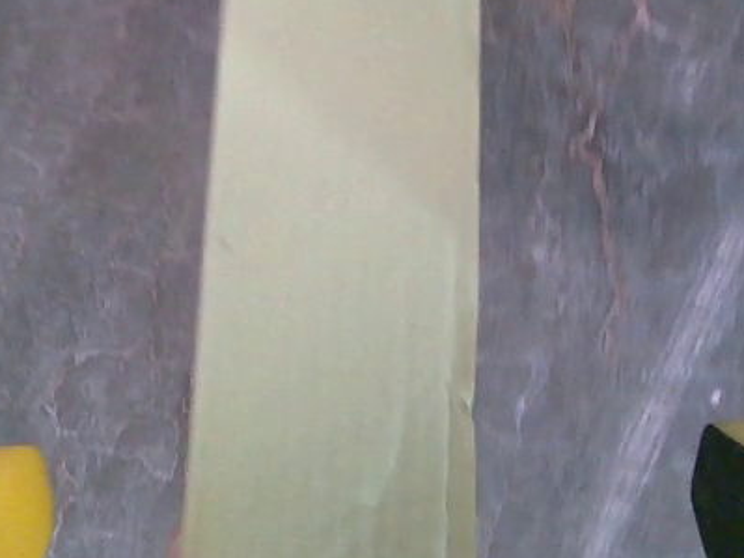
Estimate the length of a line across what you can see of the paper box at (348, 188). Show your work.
True size ≈ 4.0 cm
Edges: (209, 187), (477, 190)
Size in the image = √((477 − 209)² + (190 − 187)²) = 268 px
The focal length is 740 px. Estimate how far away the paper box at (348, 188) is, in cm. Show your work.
Distance = focal length × true size ÷ size in the image = 740 × 4.0 ÷ 268 = 11.0 cm
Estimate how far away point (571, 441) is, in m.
0.204
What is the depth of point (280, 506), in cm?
10.0
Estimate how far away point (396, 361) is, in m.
0.105
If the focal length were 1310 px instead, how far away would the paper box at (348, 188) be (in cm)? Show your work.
Distance = focal length × true size ÷ size in the image = 1310 × 4.0 ÷ 268 = 19.6 cm
